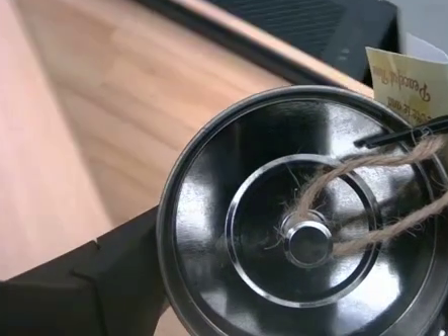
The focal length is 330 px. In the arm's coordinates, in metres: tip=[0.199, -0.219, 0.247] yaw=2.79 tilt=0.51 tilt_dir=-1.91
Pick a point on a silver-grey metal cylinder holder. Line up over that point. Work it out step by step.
Silver-grey metal cylinder holder: pixel (300, 227)
Spot straight below the gripper: (295, 211)
Offset right in the picture ~ -0.001 m
Offset up in the picture ~ -0.004 m
Picture right, in the arm's axes = (cos(yaw), sin(yaw)) = (cos(2.79), sin(2.79)) = (-0.939, 0.344)
Picture up, in the arm's axes = (-sin(yaw), cos(yaw)) = (-0.344, -0.939)
Move = offset right * picture right + offset up * picture up = -0.001 * (-0.939, 0.344) + (-0.004) * (-0.344, -0.939) = (0.002, 0.003) m
Goal = tip + move = (0.199, -0.219) + (0.002, 0.003) = (0.201, -0.216) m
Distance to move = sqrt(0.002**2 + 0.003**2) = 0.004 m
Lined up before the move (within 0.02 m)? 0.004 < 0.02, so yes
